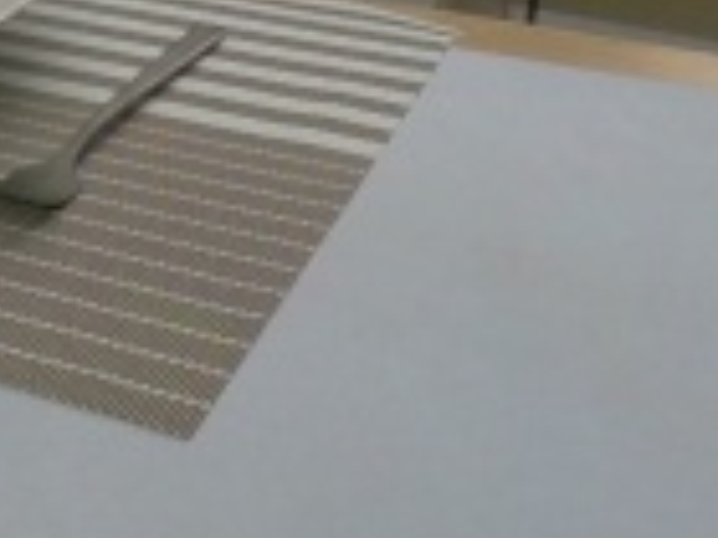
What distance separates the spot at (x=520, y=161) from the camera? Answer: About 37.5 cm from the camera.
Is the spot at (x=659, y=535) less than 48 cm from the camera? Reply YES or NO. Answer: YES
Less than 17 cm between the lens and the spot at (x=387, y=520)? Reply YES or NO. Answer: NO
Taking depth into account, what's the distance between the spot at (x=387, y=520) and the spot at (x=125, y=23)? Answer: Approximately 29.2 cm.
